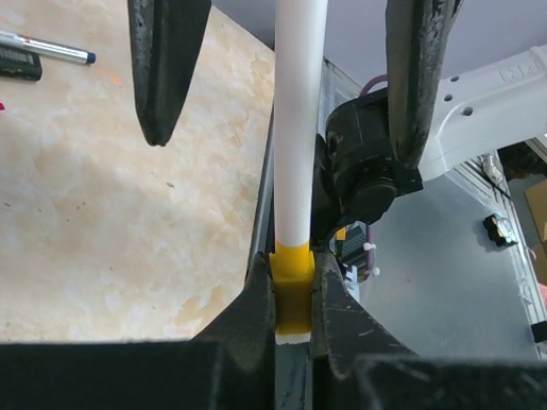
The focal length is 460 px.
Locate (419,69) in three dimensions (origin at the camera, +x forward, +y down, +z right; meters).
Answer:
(0.089, -0.027, 0.029)

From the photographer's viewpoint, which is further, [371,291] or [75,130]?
[371,291]

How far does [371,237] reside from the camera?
52.2cm

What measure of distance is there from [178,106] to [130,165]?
27.4 centimetres

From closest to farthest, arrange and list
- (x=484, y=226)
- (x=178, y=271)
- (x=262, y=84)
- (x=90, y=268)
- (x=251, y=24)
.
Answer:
(x=90, y=268)
(x=178, y=271)
(x=262, y=84)
(x=251, y=24)
(x=484, y=226)

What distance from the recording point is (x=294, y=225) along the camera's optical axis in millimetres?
115

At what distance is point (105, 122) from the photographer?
0.37 m

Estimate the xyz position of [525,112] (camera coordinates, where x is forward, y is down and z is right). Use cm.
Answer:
(32.1, -6.7, 18.3)

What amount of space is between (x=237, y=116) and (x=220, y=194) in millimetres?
109

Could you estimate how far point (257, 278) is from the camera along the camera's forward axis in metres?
0.12

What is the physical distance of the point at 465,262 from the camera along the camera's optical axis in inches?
25.58

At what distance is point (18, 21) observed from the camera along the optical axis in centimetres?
36.7

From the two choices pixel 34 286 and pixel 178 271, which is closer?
pixel 34 286

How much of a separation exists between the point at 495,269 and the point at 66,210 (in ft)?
2.08

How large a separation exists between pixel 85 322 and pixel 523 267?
28.70 inches

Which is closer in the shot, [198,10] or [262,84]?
[198,10]

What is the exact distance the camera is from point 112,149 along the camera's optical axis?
1.198 feet

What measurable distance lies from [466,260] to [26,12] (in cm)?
60.6

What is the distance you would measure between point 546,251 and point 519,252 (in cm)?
232.9

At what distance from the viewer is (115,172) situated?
1.172 feet

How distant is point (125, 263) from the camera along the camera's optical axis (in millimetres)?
327

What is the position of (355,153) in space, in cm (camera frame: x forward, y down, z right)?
(35.3, -4.0, 6.4)

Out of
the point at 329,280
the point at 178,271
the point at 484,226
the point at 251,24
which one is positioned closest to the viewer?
the point at 329,280
